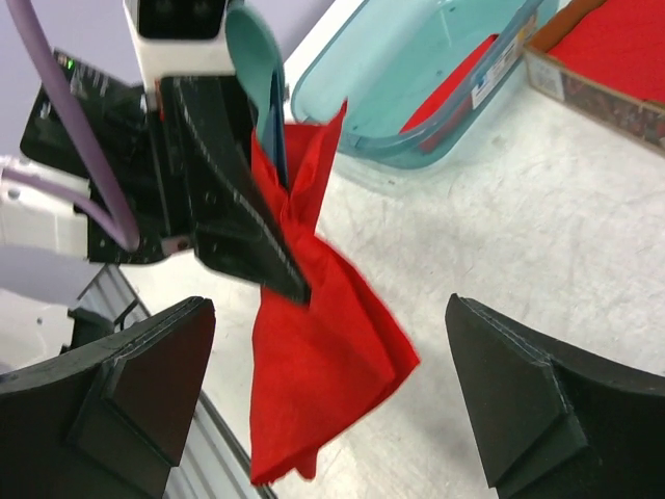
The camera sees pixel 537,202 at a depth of 405 mm.
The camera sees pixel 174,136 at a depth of 207 mm.
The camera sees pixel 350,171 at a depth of 556 mm.
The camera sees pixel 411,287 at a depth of 430 mm.
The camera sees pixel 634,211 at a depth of 357 mm.
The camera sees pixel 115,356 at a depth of 87 mm.
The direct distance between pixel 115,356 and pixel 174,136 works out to 148 mm.
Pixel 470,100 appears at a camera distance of 438 mm.
